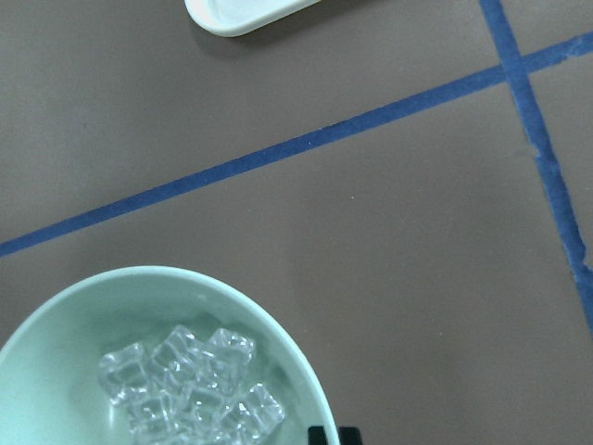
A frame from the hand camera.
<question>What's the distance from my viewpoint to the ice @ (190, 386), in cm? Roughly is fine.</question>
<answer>19 centimeters</answer>
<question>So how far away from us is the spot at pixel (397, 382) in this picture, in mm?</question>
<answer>230 millimeters</answer>
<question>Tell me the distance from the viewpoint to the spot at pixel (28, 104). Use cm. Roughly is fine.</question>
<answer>32 centimeters</answer>
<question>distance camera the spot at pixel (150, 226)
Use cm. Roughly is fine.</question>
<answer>28 centimeters</answer>
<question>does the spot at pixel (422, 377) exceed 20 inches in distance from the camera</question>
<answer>no</answer>
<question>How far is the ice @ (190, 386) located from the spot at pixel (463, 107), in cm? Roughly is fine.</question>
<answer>20 centimeters</answer>
